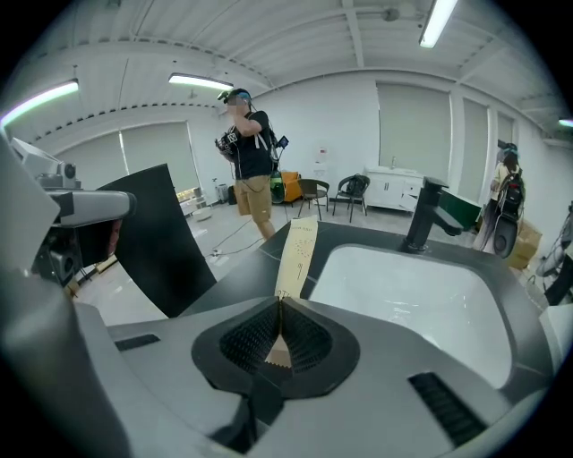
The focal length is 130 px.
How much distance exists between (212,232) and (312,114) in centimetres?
305.0

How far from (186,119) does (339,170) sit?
4014 millimetres

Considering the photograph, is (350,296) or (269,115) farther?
(269,115)

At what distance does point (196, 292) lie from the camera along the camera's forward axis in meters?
0.657

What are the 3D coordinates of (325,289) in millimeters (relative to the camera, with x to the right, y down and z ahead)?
(77, 115, 243)

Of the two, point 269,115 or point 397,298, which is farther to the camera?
point 269,115

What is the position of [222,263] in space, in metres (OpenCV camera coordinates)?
(-0.762, 0.410, 1.532)

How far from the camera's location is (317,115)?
2.233 meters

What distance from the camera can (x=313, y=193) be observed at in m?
2.105

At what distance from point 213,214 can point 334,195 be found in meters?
2.909

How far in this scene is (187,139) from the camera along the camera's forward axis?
272.7 cm

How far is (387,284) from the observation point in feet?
0.796

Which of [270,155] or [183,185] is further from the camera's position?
[183,185]

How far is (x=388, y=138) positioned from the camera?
6.260ft

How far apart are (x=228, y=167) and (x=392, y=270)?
454.2 centimetres

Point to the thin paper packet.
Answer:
(298, 251)

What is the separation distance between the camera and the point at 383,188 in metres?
1.961

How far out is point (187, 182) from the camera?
123.27 inches
